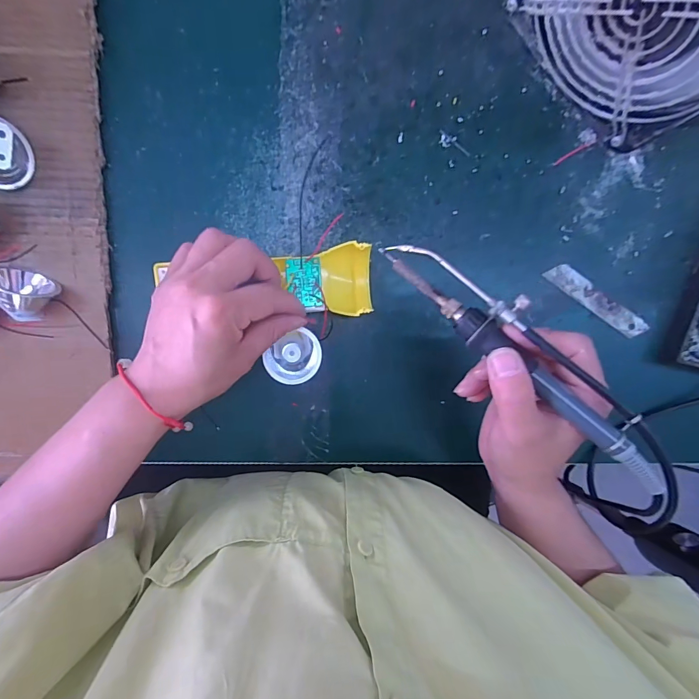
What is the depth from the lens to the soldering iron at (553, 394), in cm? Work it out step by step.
Opposite edges: (425, 249), (651, 531)
Actual size parallel to the image plane ≈ 21.7 cm
Size in pixels = √((651 - 425)² + (531 - 249)²) = 361 px
Focal length ≈ 390 px
Distance = focal length · actual size / size in pixels = 390 · 21.7 / 361 = 23.4 cm
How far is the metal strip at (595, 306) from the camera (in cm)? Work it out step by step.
Opposite edges: (551, 268), (642, 334)
Actual size parallel to the image plane ≈ 9.4 cm
Size in pixels = √((642 - 551)² + (334 - 268)²) = 112 px
Distance = focal length · actual size / size in pixels = 390 · 9.4 / 112 = 32.7 cm
